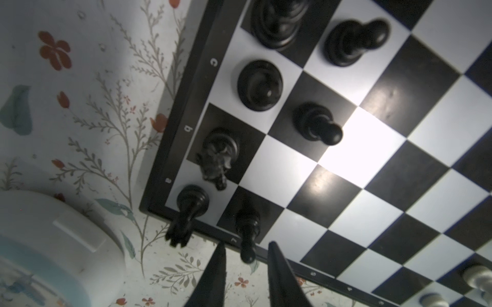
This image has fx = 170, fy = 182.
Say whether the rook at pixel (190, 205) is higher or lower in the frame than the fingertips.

Higher

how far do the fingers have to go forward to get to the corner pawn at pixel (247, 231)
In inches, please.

0.4 in

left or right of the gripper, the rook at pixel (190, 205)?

Left

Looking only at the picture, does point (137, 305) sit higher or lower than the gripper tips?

Lower

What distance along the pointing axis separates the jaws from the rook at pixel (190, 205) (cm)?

0.9 cm

